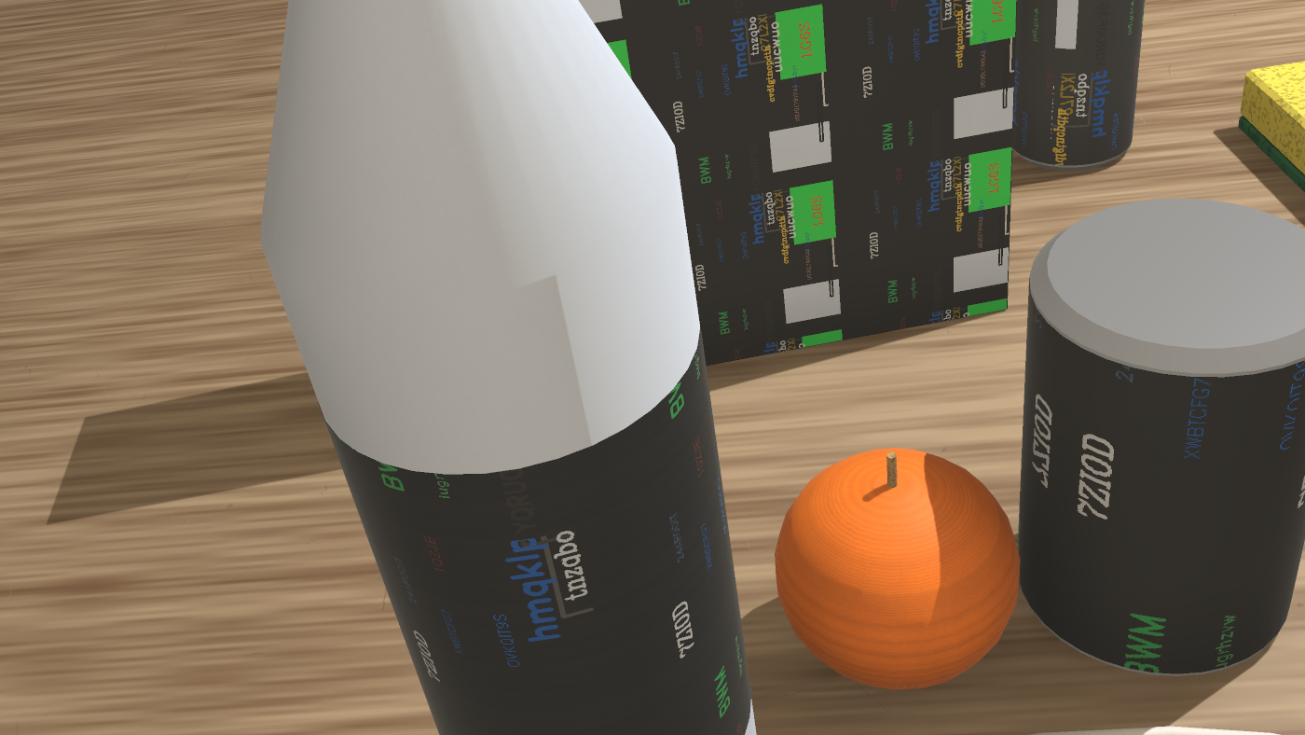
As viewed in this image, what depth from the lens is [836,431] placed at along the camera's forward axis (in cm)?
45.6

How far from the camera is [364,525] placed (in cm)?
26.0

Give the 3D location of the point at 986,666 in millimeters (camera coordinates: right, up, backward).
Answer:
(93, -84, -366)

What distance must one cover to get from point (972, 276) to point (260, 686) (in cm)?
28.6

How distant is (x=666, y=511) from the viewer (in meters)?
0.250

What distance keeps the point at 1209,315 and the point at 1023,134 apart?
0.290m

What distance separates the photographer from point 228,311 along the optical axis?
1.888ft

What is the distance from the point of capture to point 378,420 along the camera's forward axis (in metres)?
0.227

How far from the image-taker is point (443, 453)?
0.742 feet

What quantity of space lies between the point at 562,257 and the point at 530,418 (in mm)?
30

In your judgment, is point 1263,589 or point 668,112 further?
point 668,112

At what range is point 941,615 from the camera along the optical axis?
0.328 meters

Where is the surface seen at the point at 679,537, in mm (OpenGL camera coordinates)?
(5, -33, -256)

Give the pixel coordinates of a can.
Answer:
(1165, 434)

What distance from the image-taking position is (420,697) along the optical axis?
38.5cm

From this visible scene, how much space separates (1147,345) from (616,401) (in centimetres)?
13.7

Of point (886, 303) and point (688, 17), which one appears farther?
point (886, 303)

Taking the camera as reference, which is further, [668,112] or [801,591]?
[668,112]
